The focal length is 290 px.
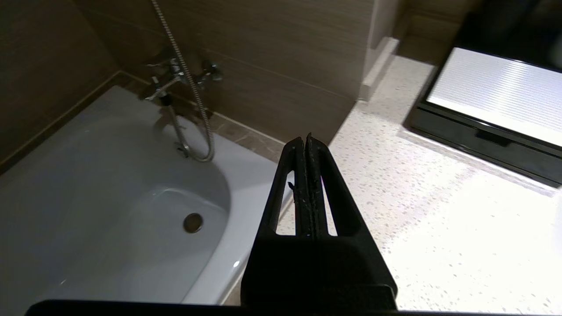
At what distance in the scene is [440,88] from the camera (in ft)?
1.399

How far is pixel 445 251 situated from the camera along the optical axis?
0.370 m

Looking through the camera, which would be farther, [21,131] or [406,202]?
[21,131]

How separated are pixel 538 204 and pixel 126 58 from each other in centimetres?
112.8

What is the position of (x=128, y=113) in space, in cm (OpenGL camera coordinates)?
(-48.4, 15.0, -89.9)

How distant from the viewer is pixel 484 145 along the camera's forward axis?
16.09 inches

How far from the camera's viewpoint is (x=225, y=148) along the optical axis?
2.591 feet

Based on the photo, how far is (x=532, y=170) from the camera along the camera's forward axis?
0.396m

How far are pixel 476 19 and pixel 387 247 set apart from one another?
44.9cm

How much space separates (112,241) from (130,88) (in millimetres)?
560

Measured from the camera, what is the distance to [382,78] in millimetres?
544

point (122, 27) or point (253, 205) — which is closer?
point (253, 205)

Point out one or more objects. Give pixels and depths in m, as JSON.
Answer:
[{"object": "bathtub", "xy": [110, 210], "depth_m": 1.063}]

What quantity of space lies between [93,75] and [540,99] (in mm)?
1207

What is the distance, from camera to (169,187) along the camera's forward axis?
1.136 meters

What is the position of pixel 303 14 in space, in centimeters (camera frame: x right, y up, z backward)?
(3.5, 23.0, -44.6)

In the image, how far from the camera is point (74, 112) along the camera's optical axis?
0.977 m
